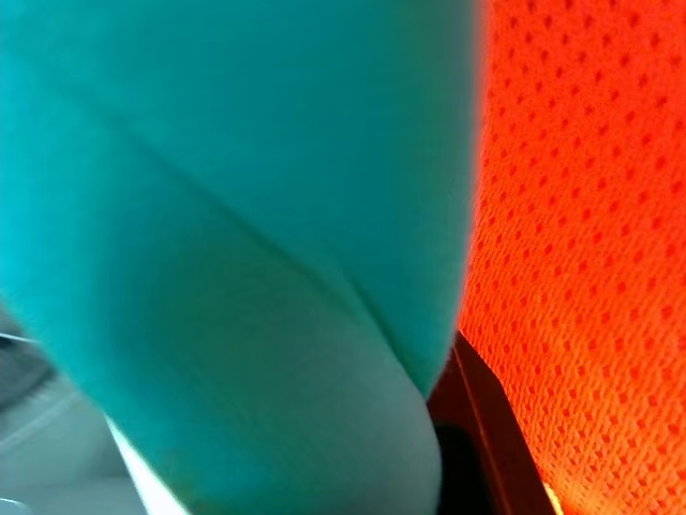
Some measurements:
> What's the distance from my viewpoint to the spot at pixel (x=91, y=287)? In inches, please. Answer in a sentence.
The estimated depth of the spot at pixel (x=91, y=287) from the camera is 2.4 inches.
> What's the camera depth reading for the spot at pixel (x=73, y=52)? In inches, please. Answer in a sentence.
The distance from the camera to the spot at pixel (x=73, y=52) comes out to 2.4 inches.
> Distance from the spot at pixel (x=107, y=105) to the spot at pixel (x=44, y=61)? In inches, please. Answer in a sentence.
The distance from the spot at pixel (x=44, y=61) to the spot at pixel (x=107, y=105) is 0.6 inches.
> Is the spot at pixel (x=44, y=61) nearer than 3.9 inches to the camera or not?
yes
